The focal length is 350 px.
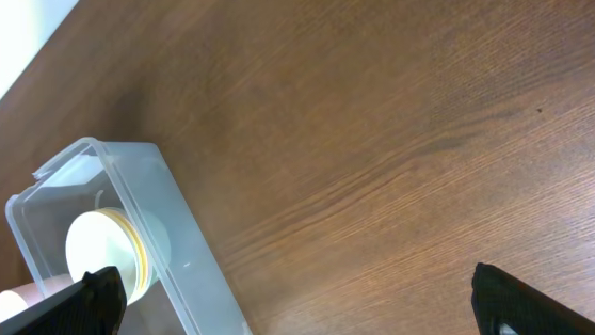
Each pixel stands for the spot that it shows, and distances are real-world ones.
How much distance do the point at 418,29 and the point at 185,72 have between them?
10.56 inches

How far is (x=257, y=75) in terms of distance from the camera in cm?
38.2

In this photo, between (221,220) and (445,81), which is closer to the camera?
(445,81)

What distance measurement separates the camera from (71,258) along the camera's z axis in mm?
419

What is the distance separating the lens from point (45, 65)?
50.4 cm

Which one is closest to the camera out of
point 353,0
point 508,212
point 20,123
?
point 508,212

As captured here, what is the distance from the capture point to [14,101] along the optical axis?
0.54 m

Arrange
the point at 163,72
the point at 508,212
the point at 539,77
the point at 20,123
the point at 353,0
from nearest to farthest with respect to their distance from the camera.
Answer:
the point at 539,77 < the point at 508,212 < the point at 353,0 < the point at 163,72 < the point at 20,123

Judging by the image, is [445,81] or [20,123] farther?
[20,123]

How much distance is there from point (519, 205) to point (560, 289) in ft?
0.26

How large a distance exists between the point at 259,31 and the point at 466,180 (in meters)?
0.26

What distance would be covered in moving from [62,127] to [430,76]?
511 mm

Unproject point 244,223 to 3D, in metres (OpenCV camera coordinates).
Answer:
(-0.063, 0.066, 0.412)

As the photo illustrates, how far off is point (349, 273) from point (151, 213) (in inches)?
8.77

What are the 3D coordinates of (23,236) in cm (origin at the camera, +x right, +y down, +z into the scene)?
(-33.4, 8.4, 41.3)

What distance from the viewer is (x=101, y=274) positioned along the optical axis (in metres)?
0.09

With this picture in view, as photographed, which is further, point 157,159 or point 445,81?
point 157,159

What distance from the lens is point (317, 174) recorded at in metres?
0.37

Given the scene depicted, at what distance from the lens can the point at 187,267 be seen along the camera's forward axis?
1.258ft

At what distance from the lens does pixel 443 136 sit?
1.061ft

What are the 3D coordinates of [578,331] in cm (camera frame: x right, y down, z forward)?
(5.0, 2.9, 6.3)

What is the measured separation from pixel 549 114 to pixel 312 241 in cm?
25.0

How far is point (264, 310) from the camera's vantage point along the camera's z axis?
0.42 metres
